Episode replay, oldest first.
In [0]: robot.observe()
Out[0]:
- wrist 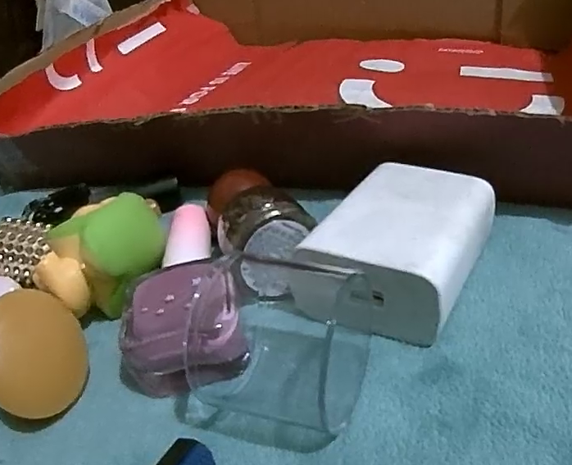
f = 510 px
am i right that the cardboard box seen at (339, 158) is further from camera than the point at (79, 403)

Yes.

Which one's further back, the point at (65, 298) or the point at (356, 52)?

The point at (356, 52).

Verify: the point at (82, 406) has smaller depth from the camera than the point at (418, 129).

Yes.

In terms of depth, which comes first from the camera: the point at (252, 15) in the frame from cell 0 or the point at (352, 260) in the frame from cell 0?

The point at (352, 260) in the frame from cell 0.

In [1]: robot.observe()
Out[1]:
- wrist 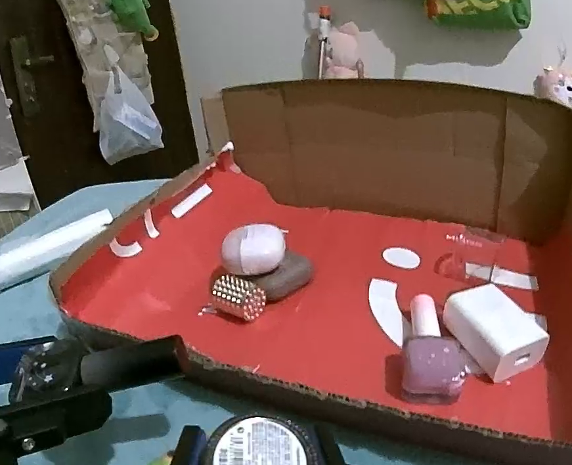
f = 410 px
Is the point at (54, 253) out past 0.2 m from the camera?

Yes.

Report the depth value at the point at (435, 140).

0.349 m.

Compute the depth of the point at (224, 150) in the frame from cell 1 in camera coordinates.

0.404 m.

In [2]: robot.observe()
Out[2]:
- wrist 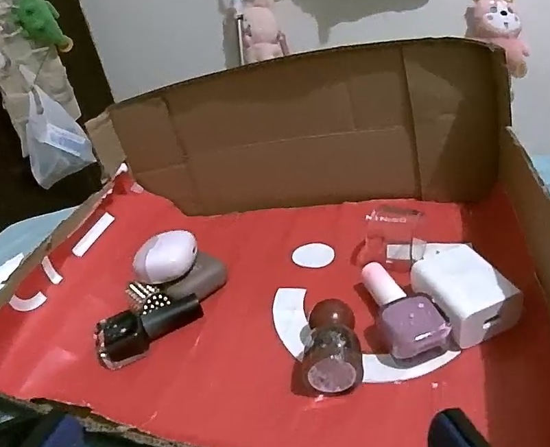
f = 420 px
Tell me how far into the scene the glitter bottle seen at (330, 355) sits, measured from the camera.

0.192 m.

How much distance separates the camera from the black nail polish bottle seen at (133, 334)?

0.253 m.

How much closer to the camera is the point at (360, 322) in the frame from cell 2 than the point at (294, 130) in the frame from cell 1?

0.159 m.

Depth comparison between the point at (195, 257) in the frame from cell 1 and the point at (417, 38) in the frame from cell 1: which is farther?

The point at (417, 38) in the frame from cell 1.

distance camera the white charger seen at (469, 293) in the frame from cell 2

0.208 m.

